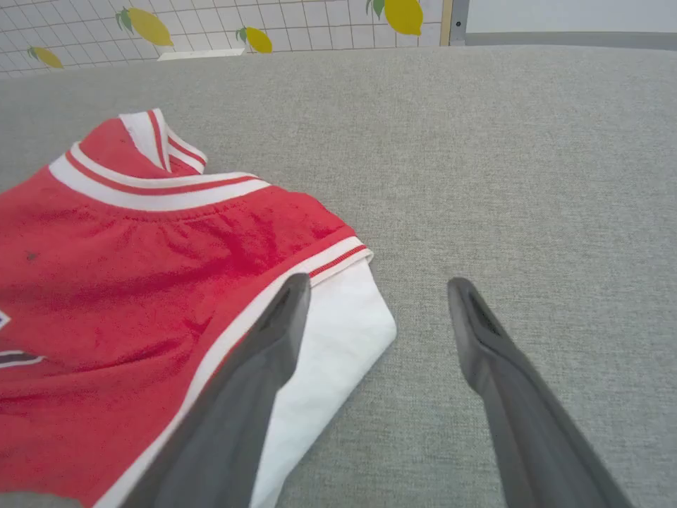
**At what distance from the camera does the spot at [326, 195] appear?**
22.3 cm

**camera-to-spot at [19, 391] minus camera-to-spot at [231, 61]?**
-19.7 cm

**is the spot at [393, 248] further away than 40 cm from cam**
No

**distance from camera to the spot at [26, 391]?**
16.2 cm

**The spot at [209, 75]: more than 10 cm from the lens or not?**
Yes

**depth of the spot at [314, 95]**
29.4 cm

